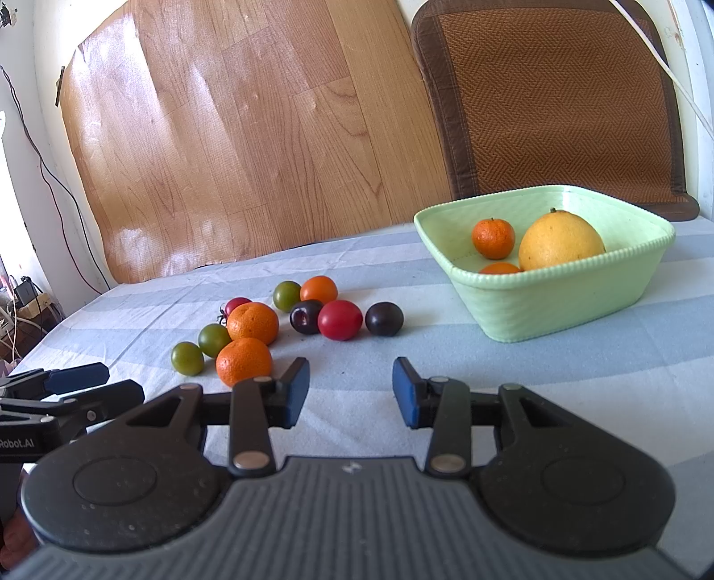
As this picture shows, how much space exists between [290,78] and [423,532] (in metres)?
0.494

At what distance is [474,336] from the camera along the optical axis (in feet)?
0.658

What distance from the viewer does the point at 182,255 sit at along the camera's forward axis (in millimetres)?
583

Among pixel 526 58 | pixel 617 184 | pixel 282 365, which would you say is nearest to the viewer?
pixel 282 365

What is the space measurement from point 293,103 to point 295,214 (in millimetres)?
169

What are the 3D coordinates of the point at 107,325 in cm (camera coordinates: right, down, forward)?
(-37.3, 6.0, 41.6)

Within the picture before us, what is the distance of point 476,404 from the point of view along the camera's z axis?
8.6 centimetres

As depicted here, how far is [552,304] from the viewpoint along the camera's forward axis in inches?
6.26

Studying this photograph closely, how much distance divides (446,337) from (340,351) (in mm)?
72

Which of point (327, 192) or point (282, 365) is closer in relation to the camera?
point (282, 365)

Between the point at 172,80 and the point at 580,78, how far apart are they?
2.010ft

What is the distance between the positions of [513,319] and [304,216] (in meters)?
0.384

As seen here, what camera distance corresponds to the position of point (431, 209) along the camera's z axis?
296 mm

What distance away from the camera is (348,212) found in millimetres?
478

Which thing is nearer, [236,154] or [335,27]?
[335,27]

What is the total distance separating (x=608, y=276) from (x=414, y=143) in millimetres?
320

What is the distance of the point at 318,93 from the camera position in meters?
0.398

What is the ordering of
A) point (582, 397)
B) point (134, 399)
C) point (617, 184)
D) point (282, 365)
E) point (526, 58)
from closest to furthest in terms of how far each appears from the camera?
point (582, 397)
point (134, 399)
point (282, 365)
point (526, 58)
point (617, 184)

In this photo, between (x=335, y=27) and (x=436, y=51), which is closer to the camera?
(x=436, y=51)

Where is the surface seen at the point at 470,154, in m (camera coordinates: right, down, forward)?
(0.154, -0.167, 0.379)

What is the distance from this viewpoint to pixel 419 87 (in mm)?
361

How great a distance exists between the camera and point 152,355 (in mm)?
290

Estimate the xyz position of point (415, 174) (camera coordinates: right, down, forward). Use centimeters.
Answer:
(9.0, -15.1, 42.4)
